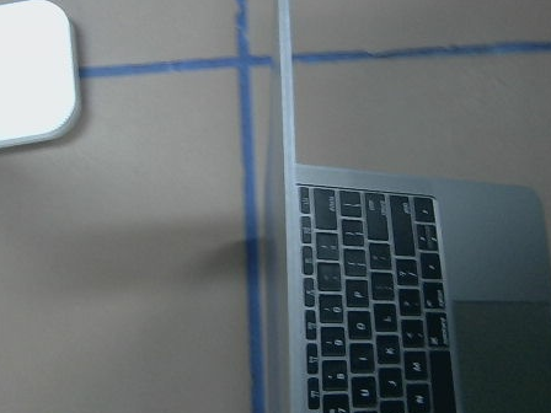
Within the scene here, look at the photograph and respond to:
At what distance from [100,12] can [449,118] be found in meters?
0.303

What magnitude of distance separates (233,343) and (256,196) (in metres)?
0.109

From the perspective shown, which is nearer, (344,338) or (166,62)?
(344,338)

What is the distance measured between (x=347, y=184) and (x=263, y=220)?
6.8 centimetres

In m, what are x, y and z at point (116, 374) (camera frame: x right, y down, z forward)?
(-0.114, 0.120, 0.411)

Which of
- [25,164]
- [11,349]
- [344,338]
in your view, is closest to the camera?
[344,338]

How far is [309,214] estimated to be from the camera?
415mm

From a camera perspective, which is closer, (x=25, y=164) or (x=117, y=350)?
(x=117, y=350)

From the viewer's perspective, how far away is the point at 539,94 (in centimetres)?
45.1

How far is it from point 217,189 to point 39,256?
0.144 metres

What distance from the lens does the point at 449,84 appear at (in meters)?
0.453

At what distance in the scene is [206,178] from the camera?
0.440 metres

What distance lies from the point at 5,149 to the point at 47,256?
9.7 centimetres

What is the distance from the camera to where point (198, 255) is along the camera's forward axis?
427mm

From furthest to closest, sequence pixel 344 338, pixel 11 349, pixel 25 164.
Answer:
pixel 25 164 > pixel 11 349 > pixel 344 338

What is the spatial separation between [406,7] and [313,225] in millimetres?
203

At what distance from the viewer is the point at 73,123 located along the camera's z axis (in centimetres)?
45.1

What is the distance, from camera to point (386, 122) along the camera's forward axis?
1.462 feet

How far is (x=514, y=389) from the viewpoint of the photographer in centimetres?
39.6

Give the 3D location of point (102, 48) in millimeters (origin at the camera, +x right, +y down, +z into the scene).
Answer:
(-146, -133, 471)

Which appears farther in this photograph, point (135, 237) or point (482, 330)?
point (135, 237)

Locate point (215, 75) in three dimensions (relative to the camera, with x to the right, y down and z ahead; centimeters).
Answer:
(-4.8, -10.7, 45.9)

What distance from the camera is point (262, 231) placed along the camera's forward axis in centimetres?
42.8
